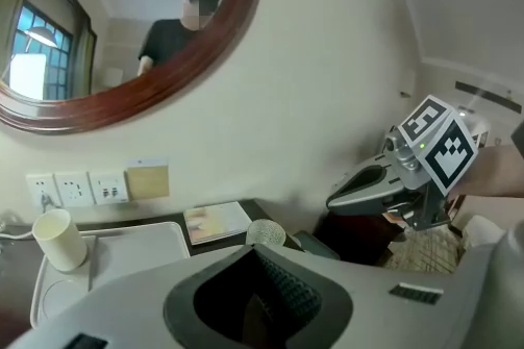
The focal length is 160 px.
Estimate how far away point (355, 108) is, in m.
0.78
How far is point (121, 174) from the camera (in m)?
0.31
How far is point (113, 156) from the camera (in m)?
0.29
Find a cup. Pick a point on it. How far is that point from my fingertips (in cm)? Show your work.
Where the fingertips would meet: at (263, 235), depth: about 11.0 cm
Cup: at (264, 233), depth: about 33.3 cm
Forward = object depth - fingertip depth = 33.3 - 11.0 = 22.3 cm
Right of the fingertips: about 1.8 cm
Down from the fingertips: about 10.4 cm
Total distance = sqrt(forward^2 + right^2 + down^2) = sqrt(22.3^2 + 1.8^2 + 10.4^2) = 24.7 cm
